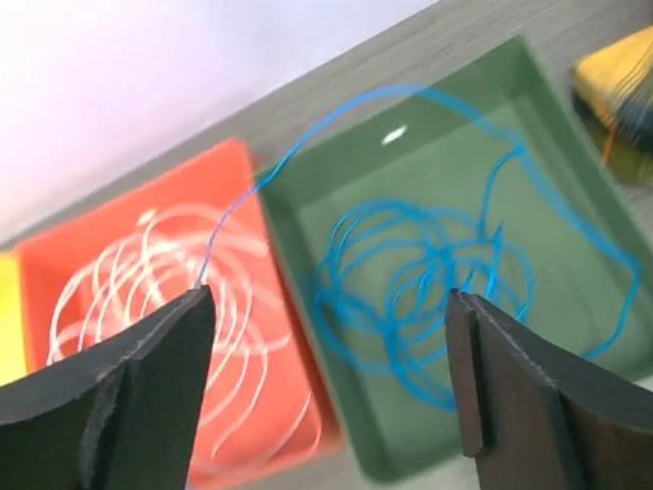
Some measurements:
(1) Compared with point (608, 208), is point (229, 362) farther from the camera? (yes/no)
Solution: Yes.
(2) Relative to the camera, is point (505, 106) nearer than point (183, 112)? (yes/no)
Solution: Yes.
(3) What's the straight distance from point (605, 282) over to point (183, 112) in metres? Tell me briefly.
Solution: The actual distance between point (605, 282) and point (183, 112) is close to 0.317 m.
(4) Tell me how far it is between point (608, 208) and point (229, 362). Measure in metres. Tell me briefly.
Solution: The vector from point (608, 208) to point (229, 362) has a length of 0.258 m.
